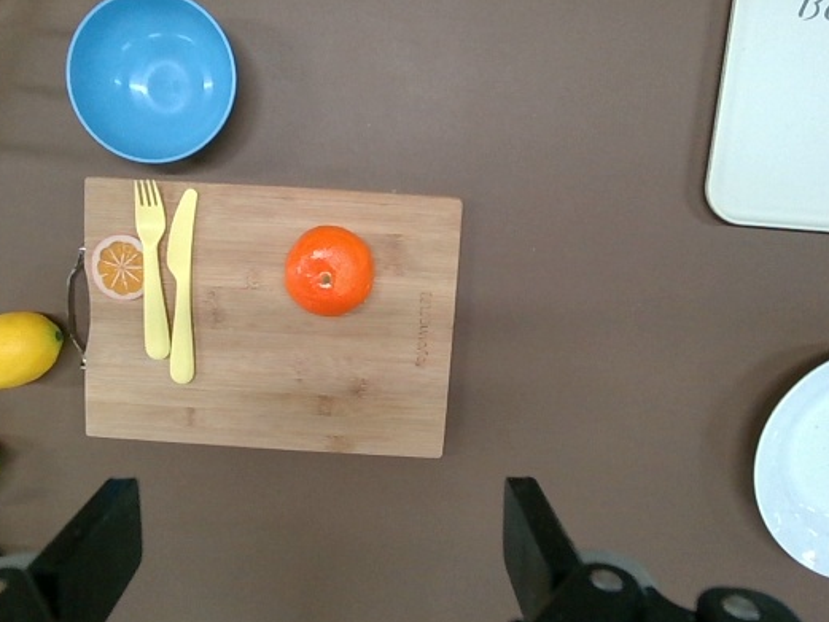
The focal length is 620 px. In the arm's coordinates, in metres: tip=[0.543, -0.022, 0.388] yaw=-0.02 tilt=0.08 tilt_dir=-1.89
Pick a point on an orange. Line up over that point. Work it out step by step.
Orange: at (331, 268)
Spot straight below the gripper: (359, 271)
Gap right in the image: about -0.021 m
Gap up in the image: about 0.004 m
Image right, in the arm's axes = (cos(yaw), sin(yaw)) = (cos(-0.02), sin(-0.02)) = (1.000, -0.020)
Image up, in the arm's axes = (-sin(yaw), cos(yaw)) = (0.020, 1.000)
Move = gap right * image right + gap up * image up = -0.021 * (1.000, -0.020) + 0.004 * (0.020, 1.000) = (-0.021, 0.004) m
Target = tip + move = (0.543, -0.022) + (-0.021, 0.004) = (0.522, -0.018) m
Length of the move = sqrt((-0.021)^2 + 0.004^2) = 0.021 m
Already lined up (within 0.02 m)? 0.021 >= 0.02, so no
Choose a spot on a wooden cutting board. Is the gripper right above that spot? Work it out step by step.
Wooden cutting board: at (288, 379)
Spot straight below the gripper: (359, 271)
Gap right in the image: about -0.067 m
Gap up in the image: about -0.108 m
Image right, in the arm's axes = (cos(yaw), sin(yaw)) = (cos(-0.02), sin(-0.02)) = (1.000, -0.020)
Image up, in the arm's axes = (-sin(yaw), cos(yaw)) = (0.020, 1.000)
Move = gap right * image right + gap up * image up = -0.067 * (1.000, -0.020) + (-0.108) * (0.020, 1.000) = (-0.069, -0.107) m
Target = tip + move = (0.543, -0.022) + (-0.069, -0.107) = (0.474, -0.129) m
Length of the move = sqrt((-0.069)^2 + (-0.107)^2) = 0.127 m
Lined up (within 0.02 m)? 0.127 >= 0.02, so no
